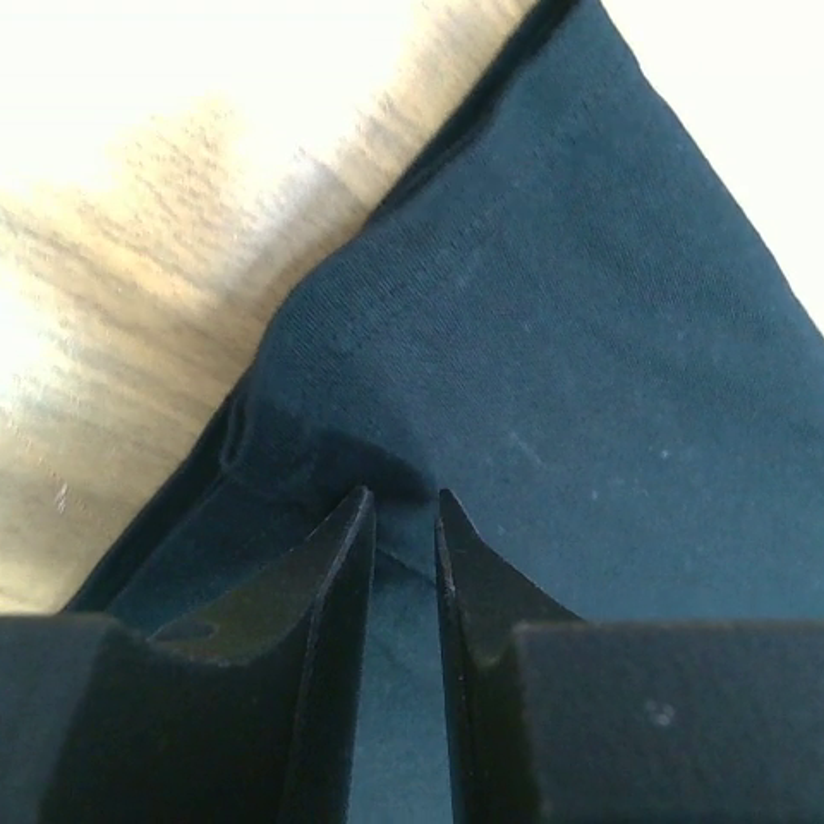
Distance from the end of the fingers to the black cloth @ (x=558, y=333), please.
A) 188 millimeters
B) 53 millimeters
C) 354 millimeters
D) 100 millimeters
B
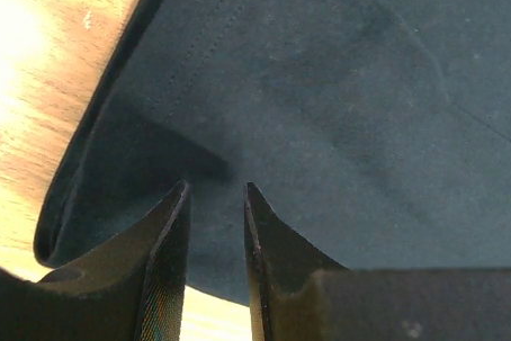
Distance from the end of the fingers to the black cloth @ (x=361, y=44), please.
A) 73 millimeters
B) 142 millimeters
A
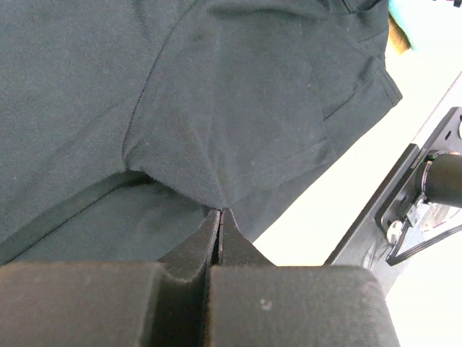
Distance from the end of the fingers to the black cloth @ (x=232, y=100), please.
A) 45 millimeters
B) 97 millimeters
B
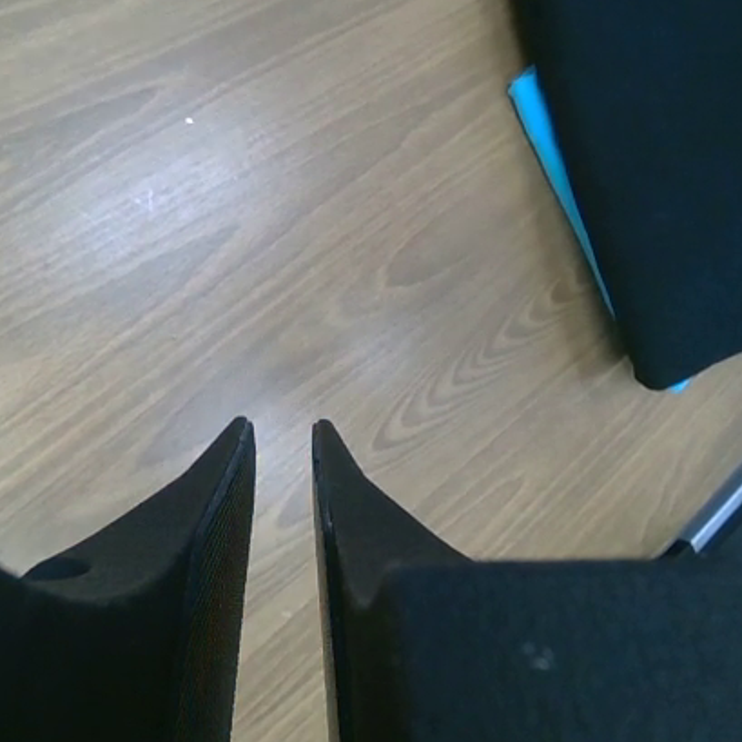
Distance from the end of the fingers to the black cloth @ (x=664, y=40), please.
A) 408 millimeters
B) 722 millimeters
A
